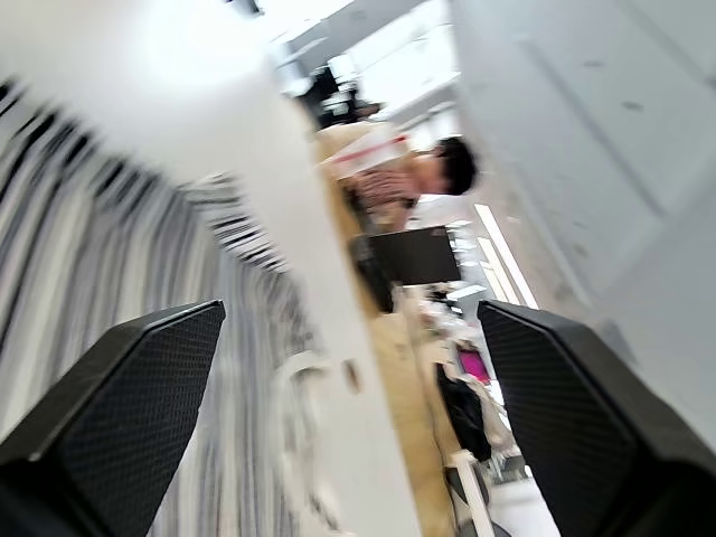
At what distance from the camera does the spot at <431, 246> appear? About 0.996 m.
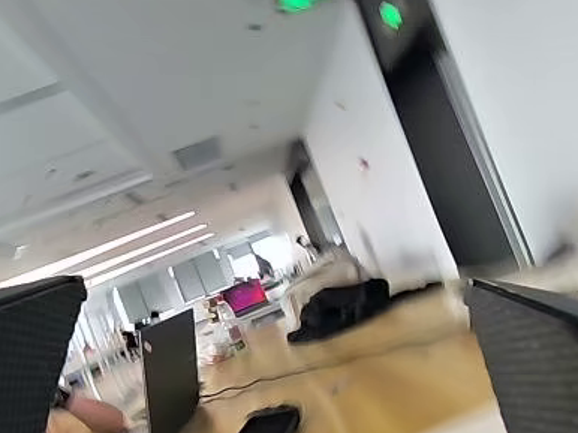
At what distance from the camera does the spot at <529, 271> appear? About 0.729 m.
